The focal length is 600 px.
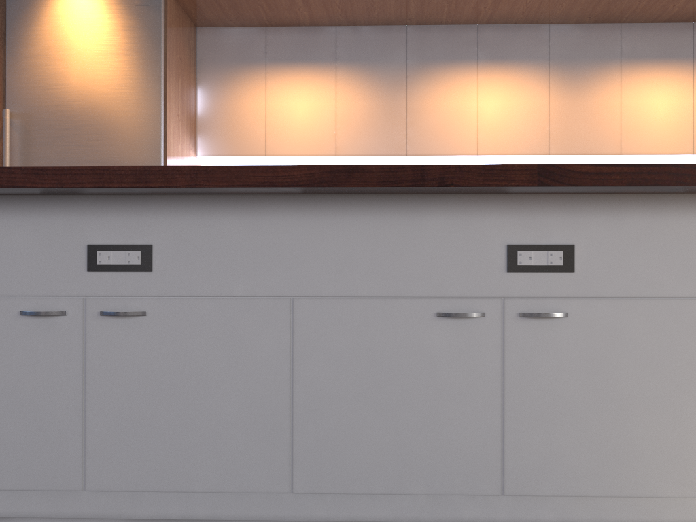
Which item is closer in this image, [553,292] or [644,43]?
[553,292]

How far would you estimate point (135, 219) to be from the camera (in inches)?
58.7

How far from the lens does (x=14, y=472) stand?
1497 millimetres

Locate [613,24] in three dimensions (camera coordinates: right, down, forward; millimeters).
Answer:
(1631, -1698, 4099)

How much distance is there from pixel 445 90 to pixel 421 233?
9.59 feet

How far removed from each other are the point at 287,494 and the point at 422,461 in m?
0.34

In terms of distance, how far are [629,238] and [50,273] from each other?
1.43 meters

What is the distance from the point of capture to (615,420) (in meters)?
1.46

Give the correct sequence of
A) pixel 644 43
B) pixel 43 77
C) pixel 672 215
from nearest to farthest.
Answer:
pixel 672 215 → pixel 43 77 → pixel 644 43

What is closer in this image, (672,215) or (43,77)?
(672,215)

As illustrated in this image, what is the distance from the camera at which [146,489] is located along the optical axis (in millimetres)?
1488

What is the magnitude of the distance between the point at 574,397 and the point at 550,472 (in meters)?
0.19

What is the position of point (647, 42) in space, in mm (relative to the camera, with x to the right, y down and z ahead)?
(1859, -1575, 4091)

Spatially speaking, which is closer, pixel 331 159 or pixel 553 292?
pixel 553 292

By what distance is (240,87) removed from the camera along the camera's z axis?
4.16 m

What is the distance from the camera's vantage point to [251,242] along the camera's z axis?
1.48 metres

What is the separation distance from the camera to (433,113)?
163 inches

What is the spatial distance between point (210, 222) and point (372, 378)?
55 cm

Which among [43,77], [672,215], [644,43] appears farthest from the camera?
[644,43]

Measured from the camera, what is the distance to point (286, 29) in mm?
4156

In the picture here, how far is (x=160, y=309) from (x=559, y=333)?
981 mm

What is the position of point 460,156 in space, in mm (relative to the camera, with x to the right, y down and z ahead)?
(600, -813, 4164)

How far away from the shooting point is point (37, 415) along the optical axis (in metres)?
1.50
